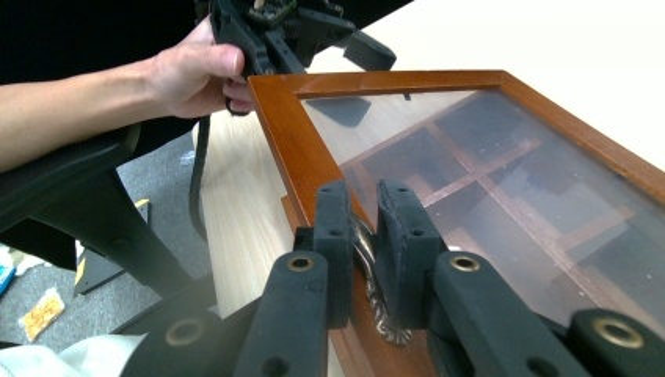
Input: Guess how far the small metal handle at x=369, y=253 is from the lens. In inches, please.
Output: 4.1 in
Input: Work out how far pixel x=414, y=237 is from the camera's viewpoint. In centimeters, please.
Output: 7.7 cm
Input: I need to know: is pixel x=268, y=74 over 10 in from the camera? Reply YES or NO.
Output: NO
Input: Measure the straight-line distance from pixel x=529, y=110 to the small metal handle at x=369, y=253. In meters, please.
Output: 0.217 m
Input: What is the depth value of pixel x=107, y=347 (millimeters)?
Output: 352 mm
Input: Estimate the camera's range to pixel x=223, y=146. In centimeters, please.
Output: 42.1 cm
